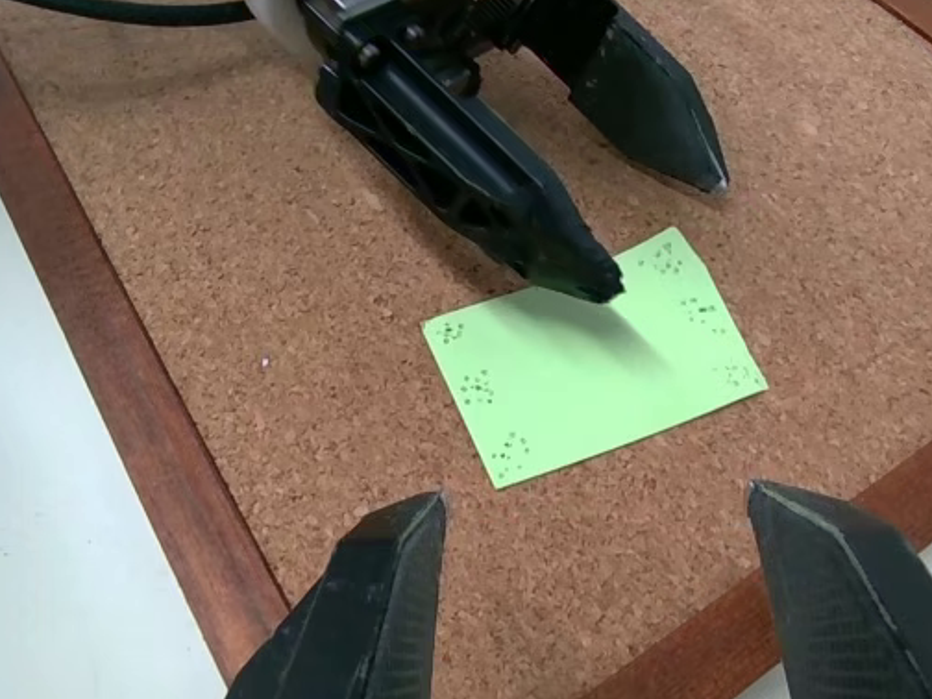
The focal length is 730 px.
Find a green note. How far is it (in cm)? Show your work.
Position in the image: (561, 380)
Opposite edges: (460, 407), (725, 308)
Span in the image = √((725 − 460)² + (407 − 308)²) = 283 px
Real span ≈ 7.5 cm
Distance from the camera = focal length × real span ÷ span in the image = 730 × 7.5 ÷ 283 = 19.3 cm
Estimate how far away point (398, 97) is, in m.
0.171
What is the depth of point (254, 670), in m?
0.067
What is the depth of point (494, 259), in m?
0.198
